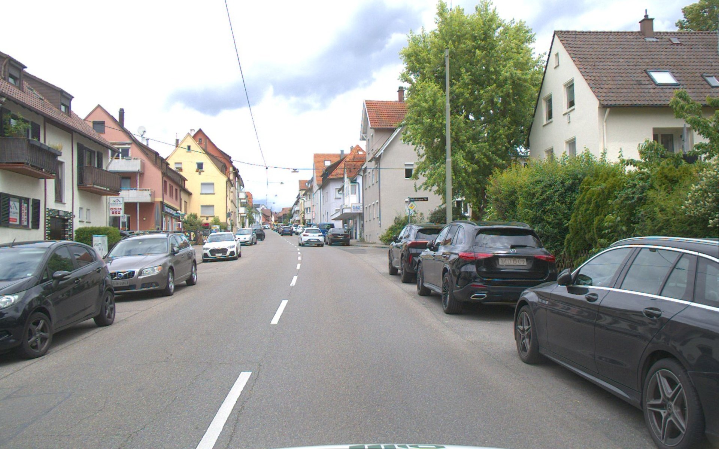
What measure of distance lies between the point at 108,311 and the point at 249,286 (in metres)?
5.59

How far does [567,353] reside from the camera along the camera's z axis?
20.2 feet

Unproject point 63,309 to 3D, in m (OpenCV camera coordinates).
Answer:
(-4.19, 1.17, 8.38)

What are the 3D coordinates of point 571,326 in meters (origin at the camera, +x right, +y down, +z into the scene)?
(2.00, 0.97, 5.85)

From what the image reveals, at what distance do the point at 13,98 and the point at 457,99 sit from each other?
79.2 feet

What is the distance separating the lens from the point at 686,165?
14036 millimetres

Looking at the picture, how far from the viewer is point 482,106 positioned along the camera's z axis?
111 feet

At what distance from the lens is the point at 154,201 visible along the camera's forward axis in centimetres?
5909

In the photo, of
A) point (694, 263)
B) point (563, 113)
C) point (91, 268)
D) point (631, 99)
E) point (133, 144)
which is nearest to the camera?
point (694, 263)

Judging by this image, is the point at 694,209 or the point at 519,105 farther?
the point at 519,105

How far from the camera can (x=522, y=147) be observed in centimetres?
3644

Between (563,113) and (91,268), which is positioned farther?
(563,113)

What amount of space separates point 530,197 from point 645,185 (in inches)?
238

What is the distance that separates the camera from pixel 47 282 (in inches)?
319

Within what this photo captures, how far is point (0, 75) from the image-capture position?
26.0m

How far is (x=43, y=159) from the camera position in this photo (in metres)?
25.4

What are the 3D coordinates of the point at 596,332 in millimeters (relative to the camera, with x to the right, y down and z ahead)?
(2035, 934, 5328)

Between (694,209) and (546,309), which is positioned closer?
(546,309)

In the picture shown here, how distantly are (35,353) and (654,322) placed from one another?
7.13m

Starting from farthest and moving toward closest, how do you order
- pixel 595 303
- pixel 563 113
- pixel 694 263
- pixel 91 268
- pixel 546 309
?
1. pixel 563 113
2. pixel 91 268
3. pixel 546 309
4. pixel 595 303
5. pixel 694 263

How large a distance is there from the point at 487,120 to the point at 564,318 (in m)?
29.6

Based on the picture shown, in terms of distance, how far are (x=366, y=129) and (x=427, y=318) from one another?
4856 centimetres

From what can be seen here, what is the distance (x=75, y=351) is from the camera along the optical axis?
790 centimetres
